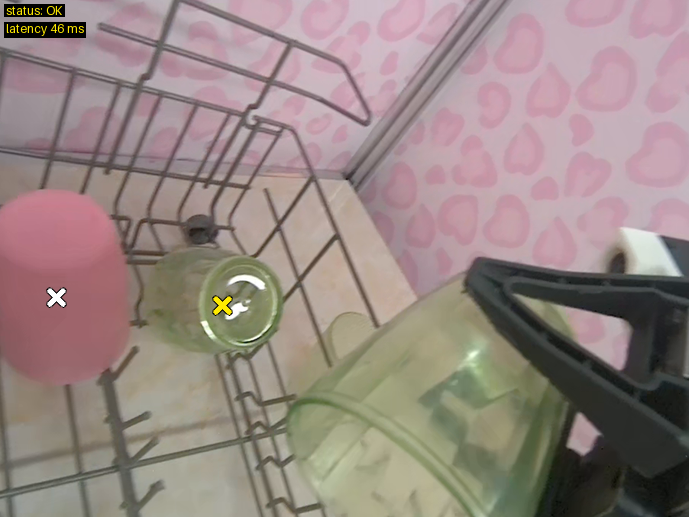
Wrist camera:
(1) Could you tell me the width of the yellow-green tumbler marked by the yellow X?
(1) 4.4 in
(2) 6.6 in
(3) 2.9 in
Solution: (3) 2.9 in
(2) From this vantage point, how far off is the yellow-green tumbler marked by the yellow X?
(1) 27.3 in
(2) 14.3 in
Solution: (2) 14.3 in
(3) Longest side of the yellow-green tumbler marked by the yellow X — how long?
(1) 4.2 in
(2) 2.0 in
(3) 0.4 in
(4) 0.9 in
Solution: (1) 4.2 in
